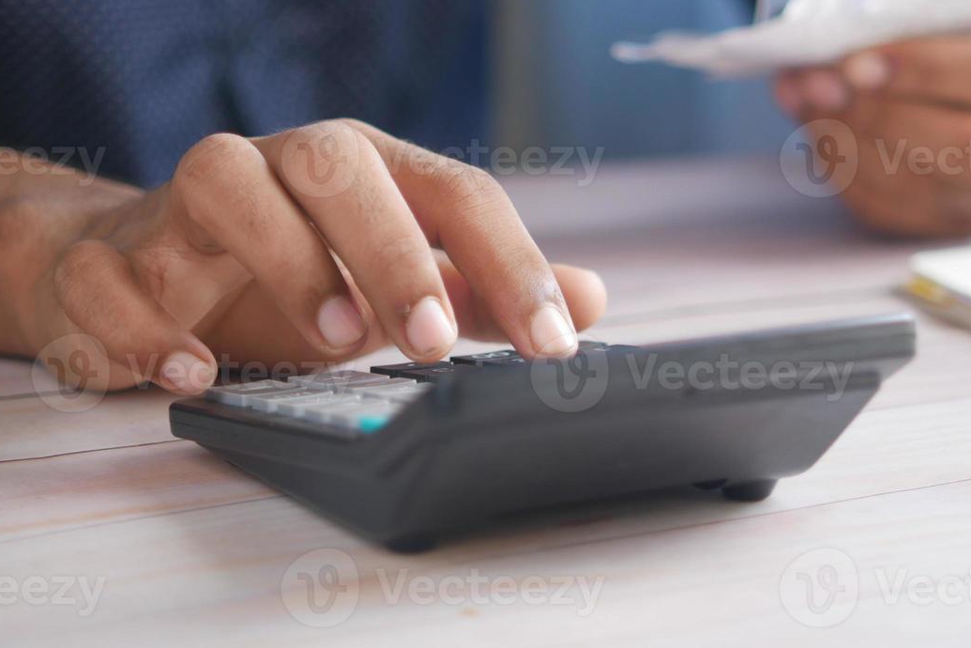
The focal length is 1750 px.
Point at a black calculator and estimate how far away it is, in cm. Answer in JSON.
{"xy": [550, 426], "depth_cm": 37.1}
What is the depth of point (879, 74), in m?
0.644
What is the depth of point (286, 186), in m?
0.434
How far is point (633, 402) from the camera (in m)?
0.375
